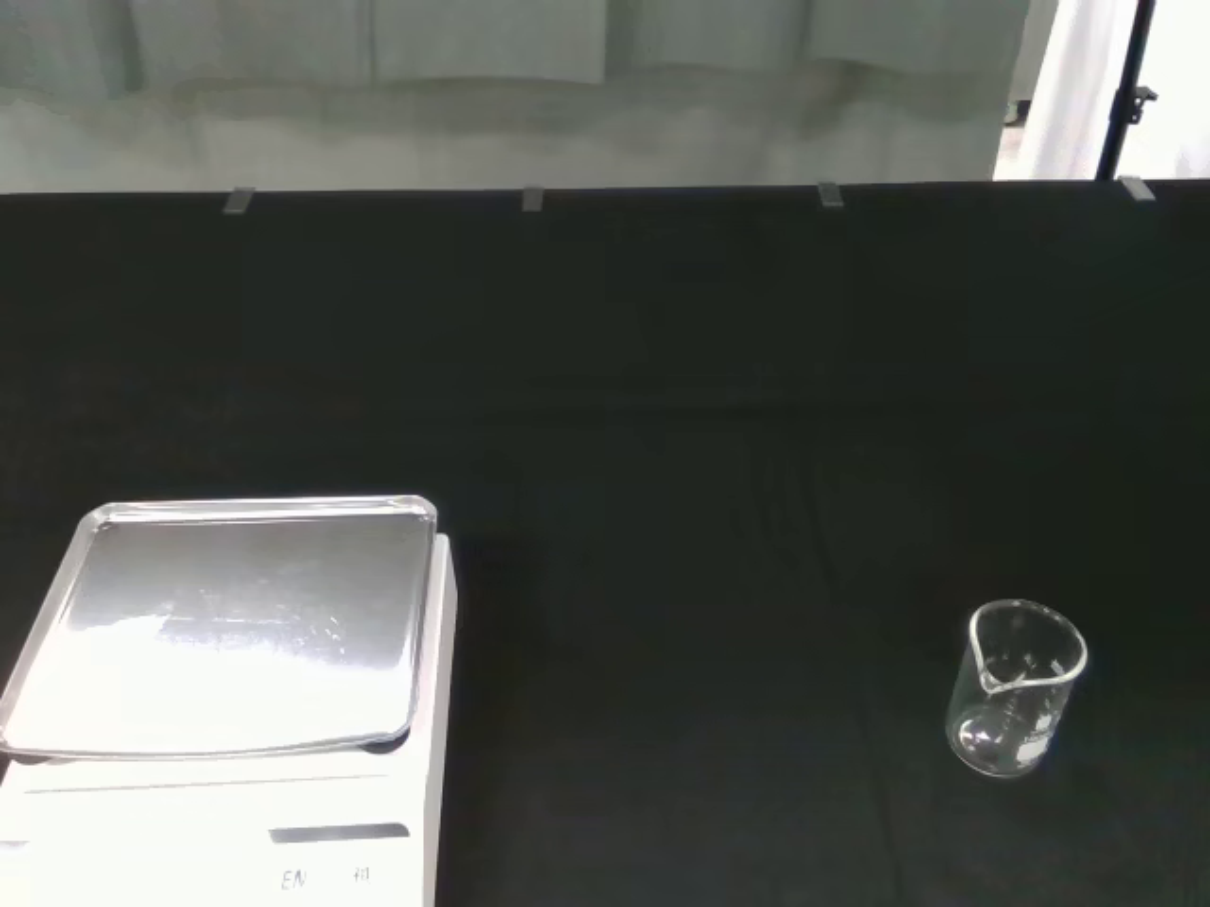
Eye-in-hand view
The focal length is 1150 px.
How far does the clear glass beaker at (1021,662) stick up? 76 mm
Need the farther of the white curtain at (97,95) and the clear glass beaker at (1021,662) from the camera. the white curtain
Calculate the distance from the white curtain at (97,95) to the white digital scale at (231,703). 717 mm
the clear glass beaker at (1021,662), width 49 mm
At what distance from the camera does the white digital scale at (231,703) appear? 526 mm
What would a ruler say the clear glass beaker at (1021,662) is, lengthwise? 88 mm
